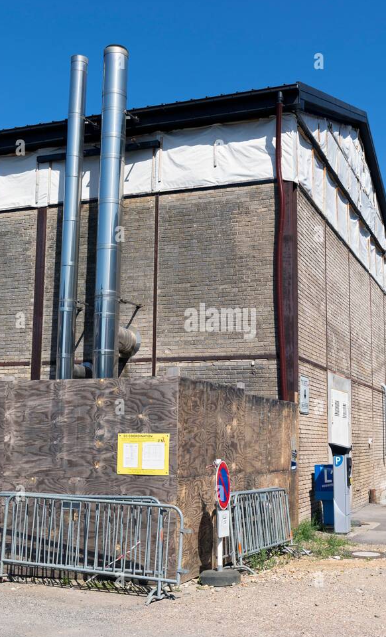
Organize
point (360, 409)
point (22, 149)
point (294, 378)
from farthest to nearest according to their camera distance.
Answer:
1. point (360, 409)
2. point (22, 149)
3. point (294, 378)

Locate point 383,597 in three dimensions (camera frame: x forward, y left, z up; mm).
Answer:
(8348, -2249, -3298)

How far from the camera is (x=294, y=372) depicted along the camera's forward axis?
13.8m

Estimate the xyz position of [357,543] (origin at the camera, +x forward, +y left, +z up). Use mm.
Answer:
(13123, -3040, -4152)

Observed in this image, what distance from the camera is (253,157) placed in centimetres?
1499

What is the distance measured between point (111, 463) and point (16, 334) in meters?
7.60

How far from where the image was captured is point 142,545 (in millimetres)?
8878

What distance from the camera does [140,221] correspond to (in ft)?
52.0

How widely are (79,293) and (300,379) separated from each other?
5.20m

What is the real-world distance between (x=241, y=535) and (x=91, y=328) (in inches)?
275

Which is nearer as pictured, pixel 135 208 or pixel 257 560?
pixel 257 560

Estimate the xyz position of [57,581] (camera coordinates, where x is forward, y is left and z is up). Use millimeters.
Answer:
(9130, 1727, -3343)

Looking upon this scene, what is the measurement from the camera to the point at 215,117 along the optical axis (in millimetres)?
15289

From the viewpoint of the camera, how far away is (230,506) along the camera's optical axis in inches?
384

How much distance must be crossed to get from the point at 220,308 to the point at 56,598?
7582 mm

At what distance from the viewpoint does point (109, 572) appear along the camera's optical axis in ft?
28.6

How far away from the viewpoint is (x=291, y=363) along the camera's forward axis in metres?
13.9

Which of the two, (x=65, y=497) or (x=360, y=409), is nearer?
(x=65, y=497)

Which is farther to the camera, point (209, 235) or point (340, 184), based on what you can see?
point (340, 184)

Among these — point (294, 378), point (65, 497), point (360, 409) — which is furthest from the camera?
point (360, 409)

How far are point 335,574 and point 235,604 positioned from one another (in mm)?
2367

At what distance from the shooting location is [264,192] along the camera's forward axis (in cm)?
1478

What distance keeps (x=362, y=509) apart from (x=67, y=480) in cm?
1241
